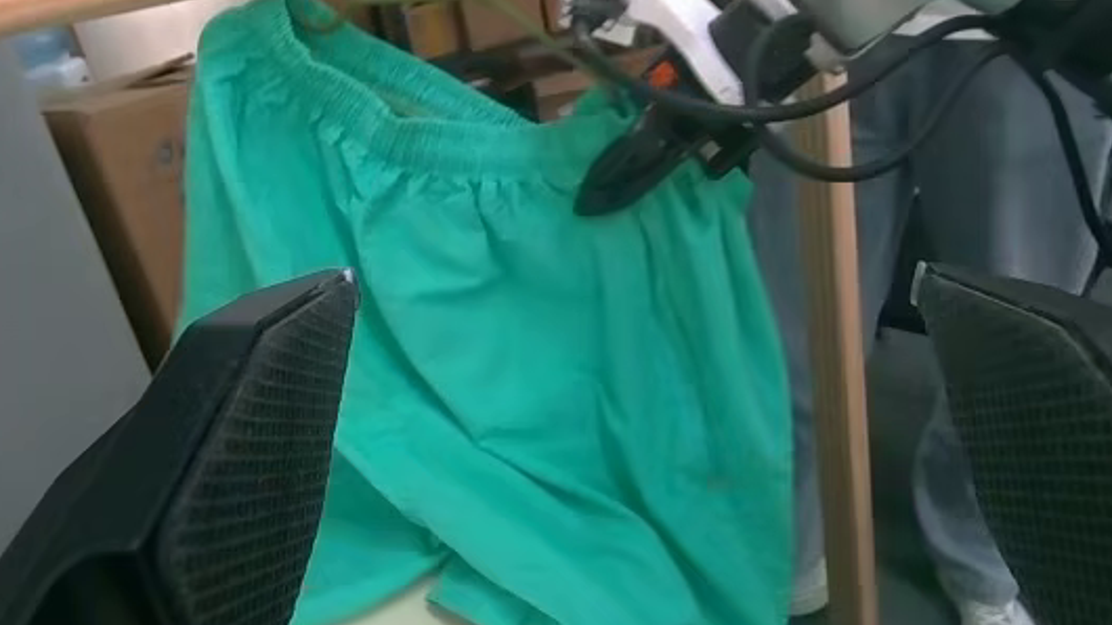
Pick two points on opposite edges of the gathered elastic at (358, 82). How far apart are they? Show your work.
Real size ~ 19.4 cm
Edge pixels: (209, 25), (585, 169)
Size in pixels = sqrt((585 - 209)**2 + (169 - 25)**2) = 403 px
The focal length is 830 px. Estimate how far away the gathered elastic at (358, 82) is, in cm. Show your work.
Depth = focal length * real size / size in pixels = 830 * 19.4 / 403 = 40.0 cm
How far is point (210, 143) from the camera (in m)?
0.39
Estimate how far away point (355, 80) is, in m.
0.40
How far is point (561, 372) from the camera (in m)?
0.42
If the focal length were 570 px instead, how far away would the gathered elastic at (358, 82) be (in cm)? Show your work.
Depth = focal length * real size / size in pixels = 570 * 19.4 / 403 = 27.4 cm
